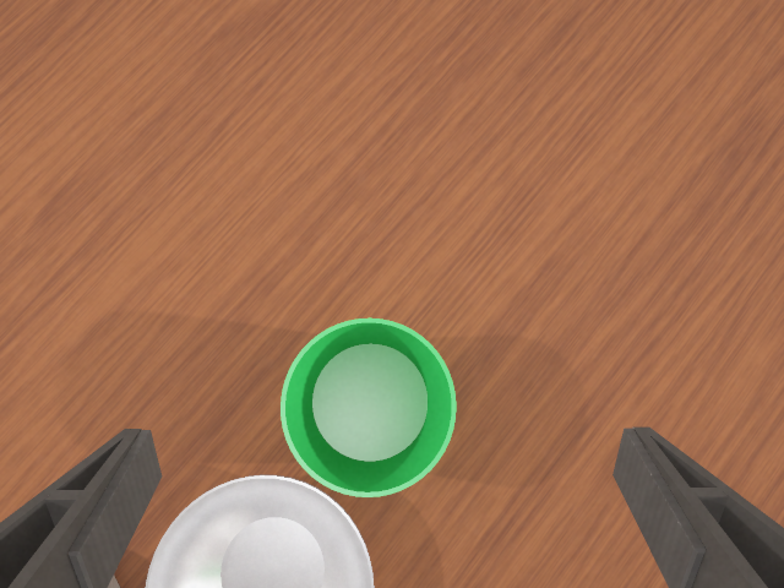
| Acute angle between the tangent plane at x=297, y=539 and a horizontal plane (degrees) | 0 |
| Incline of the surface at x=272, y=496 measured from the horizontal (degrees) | 39 |
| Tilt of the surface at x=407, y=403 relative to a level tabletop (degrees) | 0 |
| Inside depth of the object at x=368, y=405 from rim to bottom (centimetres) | 5.8 |
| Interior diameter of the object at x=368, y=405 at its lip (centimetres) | 6.3 |
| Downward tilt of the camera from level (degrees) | 80 |
